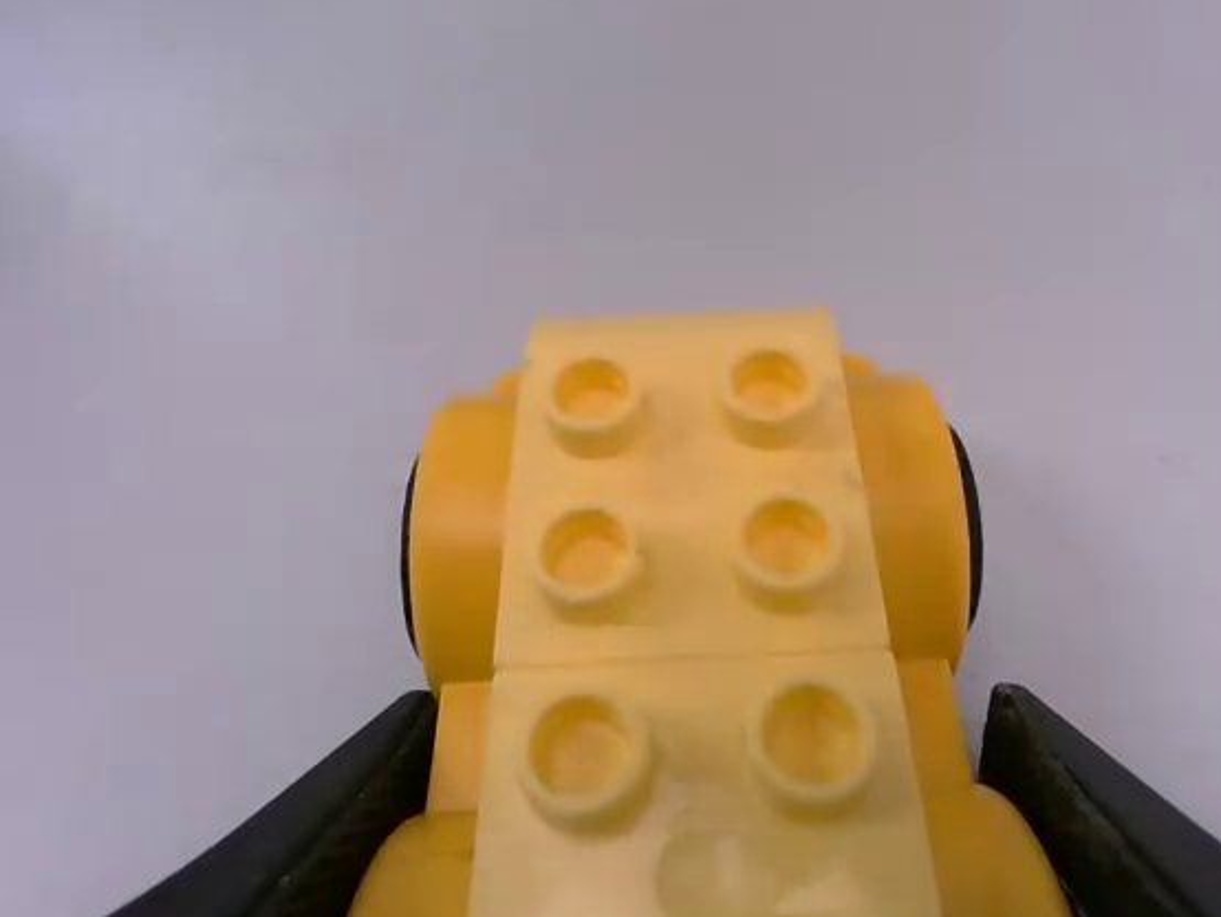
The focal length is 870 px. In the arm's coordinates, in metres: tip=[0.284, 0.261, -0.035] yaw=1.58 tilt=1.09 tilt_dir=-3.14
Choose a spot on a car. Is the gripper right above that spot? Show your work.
Car: pixel (701, 547)
Going straight down, the gripper lands at: (714, 739)
Error right in the picture ≈ -0.001 m
Error up in the picture ≈ 0.006 m
Picture right, in the arm's axes = (cos(yaw), sin(yaw)) = (cos(1.58), sin(1.58)) = (-0.009, 1.000)
Picture up, in the arm's axes = (-sin(yaw), cos(yaw)) = (-1.000, -0.009)
Move = error right × picture right + error up × picture up = -0.001 × (-0.009, 1.000) + 0.006 × (-1.000, -0.009) = (-0.006, -0.001) m
New position = tip + move = (0.284, 0.261) + (-0.006, -0.001) = (0.278, 0.260) m
Length of the move = √((-0.006)² + (-0.001)²) = 0.006 m
Lined up (within 0.02 m)? 0.006 < 0.02, so yes
